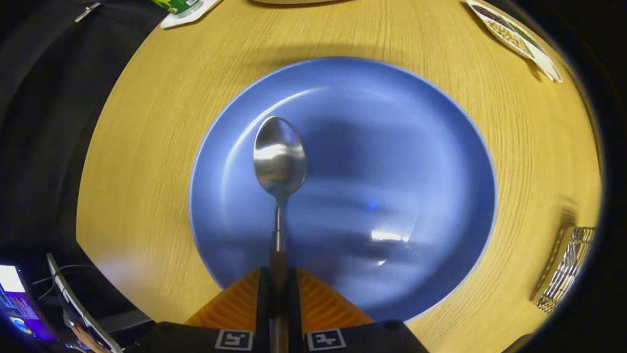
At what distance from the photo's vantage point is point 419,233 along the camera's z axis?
0.429 feet

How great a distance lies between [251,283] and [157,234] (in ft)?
0.439

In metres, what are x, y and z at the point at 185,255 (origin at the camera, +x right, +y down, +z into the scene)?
(-0.112, 0.081, 0.163)

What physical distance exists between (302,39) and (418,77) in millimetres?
129

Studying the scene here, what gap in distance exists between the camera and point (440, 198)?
0.132m

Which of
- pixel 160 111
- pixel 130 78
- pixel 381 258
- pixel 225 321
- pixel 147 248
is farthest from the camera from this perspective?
pixel 130 78

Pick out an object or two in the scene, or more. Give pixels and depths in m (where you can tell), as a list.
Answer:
- wire cutlery holder (570, 266)
- steel spoon (279, 160): 0.147 m
- patterned plate (514, 36)
- blue plate (385, 137): 0.147 m

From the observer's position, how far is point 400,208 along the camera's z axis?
0.137 metres

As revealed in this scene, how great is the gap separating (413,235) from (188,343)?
0.139 m

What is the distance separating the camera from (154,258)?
0.169 m

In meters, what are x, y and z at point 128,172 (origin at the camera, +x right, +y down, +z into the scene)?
(-0.213, -0.009, 0.193)

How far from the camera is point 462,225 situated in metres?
0.120

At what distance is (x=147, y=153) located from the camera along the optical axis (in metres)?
0.191

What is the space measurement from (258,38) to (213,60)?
57 mm

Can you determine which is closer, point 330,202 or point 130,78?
point 330,202

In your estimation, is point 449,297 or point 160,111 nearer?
point 449,297

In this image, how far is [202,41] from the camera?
21.4 cm

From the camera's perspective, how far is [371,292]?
12.6cm
